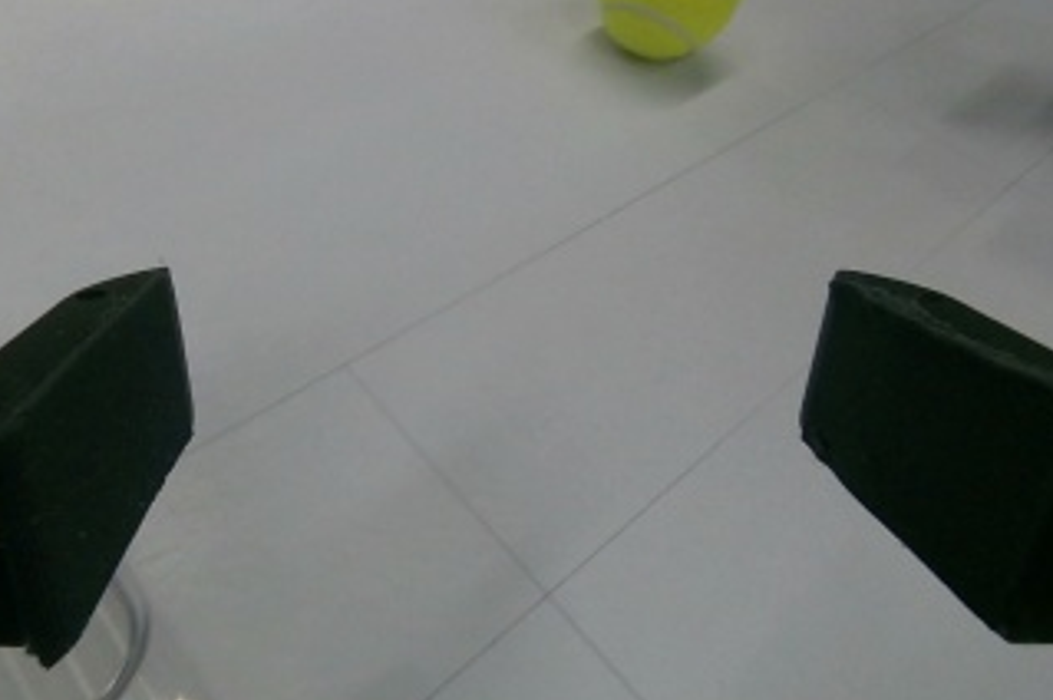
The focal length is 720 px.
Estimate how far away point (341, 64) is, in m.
0.325
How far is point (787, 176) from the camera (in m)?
0.314
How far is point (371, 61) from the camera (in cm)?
33.0
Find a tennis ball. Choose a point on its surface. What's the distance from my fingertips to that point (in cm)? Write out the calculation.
Where the fingertips would meet: pixel (484, 335), depth ≈ 10.8 cm
Tennis ball: pixel (668, 8), depth ≈ 31.5 cm
Ahead = object depth - fingertip depth = 31.5 - 10.8 = 20.7 cm
Right of the fingertips ≈ 9.1 cm
Down from the fingertips ≈ -15.4 cm
Total distance = sqrt(ahead^2 + right^2 + down^2) = sqrt(20.7^2 + 9.1^2 + (-15.4)^2) = 27.4 cm
